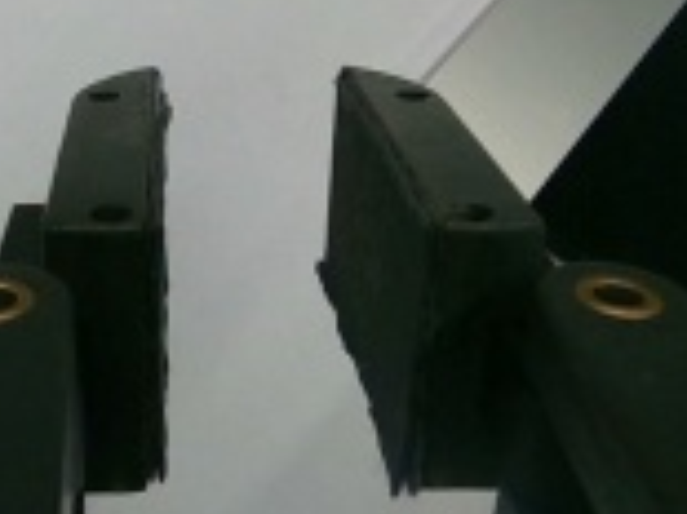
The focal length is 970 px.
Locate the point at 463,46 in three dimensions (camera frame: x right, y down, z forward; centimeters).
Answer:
(2.4, -4.3, 19.9)

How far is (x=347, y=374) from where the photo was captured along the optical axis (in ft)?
0.55

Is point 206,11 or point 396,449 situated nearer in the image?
point 396,449

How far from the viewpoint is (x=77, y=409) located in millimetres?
74

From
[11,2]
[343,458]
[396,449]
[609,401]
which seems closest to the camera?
[609,401]

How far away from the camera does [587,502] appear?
0.08m

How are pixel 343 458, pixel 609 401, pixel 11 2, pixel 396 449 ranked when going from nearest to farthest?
pixel 609 401
pixel 396 449
pixel 343 458
pixel 11 2

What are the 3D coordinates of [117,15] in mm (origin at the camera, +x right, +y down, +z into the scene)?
(-45, -49, 187)

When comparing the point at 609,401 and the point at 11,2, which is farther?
the point at 11,2

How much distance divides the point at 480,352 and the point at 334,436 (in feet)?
0.25

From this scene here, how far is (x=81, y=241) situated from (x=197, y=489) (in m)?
0.08

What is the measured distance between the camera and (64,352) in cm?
7.1

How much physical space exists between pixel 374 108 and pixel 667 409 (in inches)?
1.88

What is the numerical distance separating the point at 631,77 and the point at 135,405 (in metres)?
0.14

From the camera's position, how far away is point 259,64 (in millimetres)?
188

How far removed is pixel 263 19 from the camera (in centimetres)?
19.3

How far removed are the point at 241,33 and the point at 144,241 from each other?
11.5 cm

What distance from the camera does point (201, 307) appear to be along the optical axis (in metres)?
0.17

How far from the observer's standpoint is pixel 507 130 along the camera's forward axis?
0.19 m

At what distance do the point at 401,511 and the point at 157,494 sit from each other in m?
0.04

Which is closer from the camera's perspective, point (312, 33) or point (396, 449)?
point (396, 449)

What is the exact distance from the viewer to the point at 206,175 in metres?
0.18

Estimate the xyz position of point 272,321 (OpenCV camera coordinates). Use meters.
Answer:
(-0.013, 0.011, 0.167)
